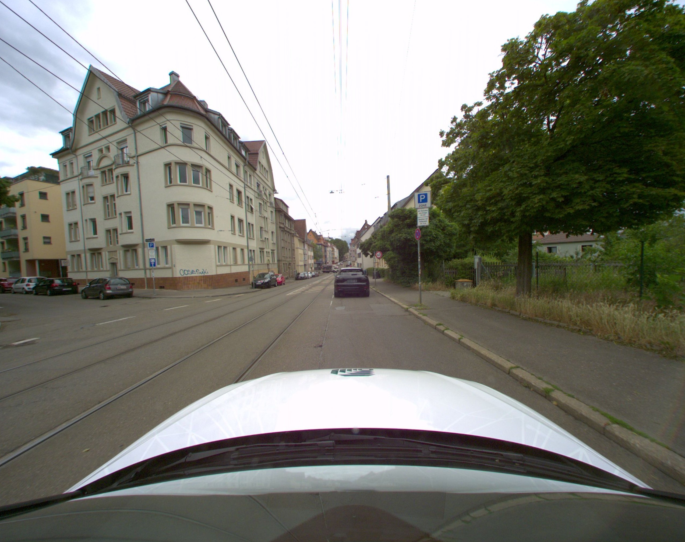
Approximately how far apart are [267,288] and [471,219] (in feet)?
73.5

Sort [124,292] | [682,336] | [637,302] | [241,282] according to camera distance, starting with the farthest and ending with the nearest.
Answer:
1. [241,282]
2. [124,292]
3. [637,302]
4. [682,336]

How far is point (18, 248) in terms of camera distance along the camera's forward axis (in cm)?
3472

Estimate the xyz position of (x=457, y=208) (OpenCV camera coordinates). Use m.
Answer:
(3.14, -1.67, 7.01)

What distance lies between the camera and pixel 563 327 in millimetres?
5406

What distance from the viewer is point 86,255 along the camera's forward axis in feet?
90.2

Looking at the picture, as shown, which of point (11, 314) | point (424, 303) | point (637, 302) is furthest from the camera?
point (11, 314)

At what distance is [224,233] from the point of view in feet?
84.9

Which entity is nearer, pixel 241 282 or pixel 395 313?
pixel 395 313

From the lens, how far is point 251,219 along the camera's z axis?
33.7m

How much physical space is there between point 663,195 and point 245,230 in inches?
1272

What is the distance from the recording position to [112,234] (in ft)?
83.9

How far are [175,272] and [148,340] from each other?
17838 millimetres

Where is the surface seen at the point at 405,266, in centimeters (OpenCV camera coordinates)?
(444, -30, 1810)

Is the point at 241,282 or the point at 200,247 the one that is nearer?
the point at 200,247

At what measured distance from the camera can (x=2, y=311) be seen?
14.4 metres

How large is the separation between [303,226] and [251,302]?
68113 millimetres

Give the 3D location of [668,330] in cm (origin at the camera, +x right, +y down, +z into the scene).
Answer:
(493, 89, 381)

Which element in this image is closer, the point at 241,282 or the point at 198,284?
the point at 198,284

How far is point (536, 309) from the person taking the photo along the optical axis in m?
6.40

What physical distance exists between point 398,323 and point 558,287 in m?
4.69

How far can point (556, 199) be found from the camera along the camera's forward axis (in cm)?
481

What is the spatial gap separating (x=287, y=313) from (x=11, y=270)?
167 feet
